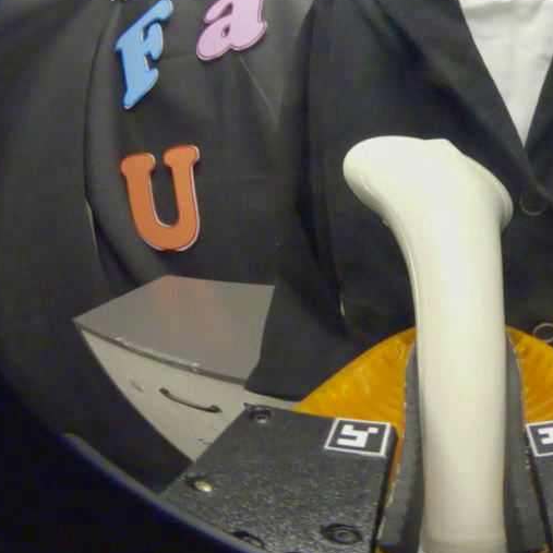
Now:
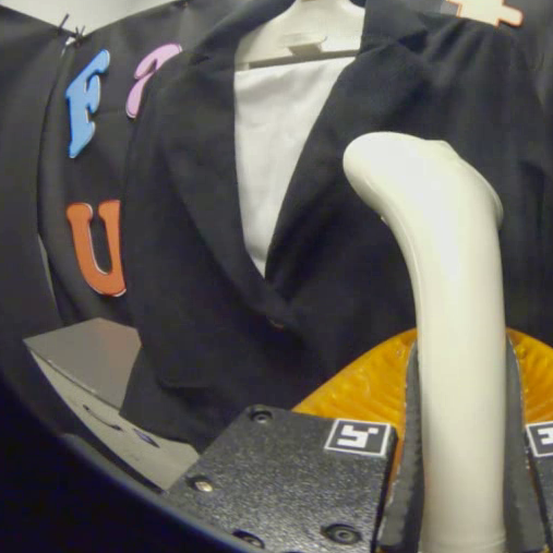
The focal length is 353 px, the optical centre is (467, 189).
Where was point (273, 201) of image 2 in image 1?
[525, 99]
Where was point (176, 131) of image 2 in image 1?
[428, 30]
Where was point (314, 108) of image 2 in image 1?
[548, 32]
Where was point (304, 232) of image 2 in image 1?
out of view
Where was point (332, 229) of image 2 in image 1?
out of view
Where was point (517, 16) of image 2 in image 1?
out of view
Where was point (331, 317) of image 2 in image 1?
out of view
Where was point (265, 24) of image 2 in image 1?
out of view
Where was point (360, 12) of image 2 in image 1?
out of view
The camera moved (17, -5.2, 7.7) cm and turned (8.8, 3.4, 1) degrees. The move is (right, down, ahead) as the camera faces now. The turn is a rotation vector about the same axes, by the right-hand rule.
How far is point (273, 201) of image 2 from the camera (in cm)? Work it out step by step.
Same point in image 1: (525, 99)
Lens distortion: too large to triangulate
Estimated depth ~ 22.4 cm
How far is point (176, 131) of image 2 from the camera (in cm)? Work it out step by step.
Same point in image 1: (428, 30)
Lens distortion: too large to triangulate
Estimated depth ~ 19.9 cm
